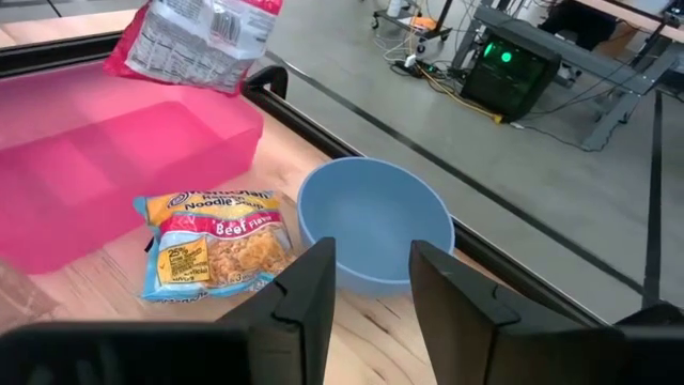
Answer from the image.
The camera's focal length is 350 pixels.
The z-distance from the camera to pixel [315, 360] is 72 mm.
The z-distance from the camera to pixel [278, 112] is 504 mm.
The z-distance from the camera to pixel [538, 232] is 1813 mm.
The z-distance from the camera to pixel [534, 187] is 2110 mm.
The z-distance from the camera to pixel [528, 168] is 2245 mm.
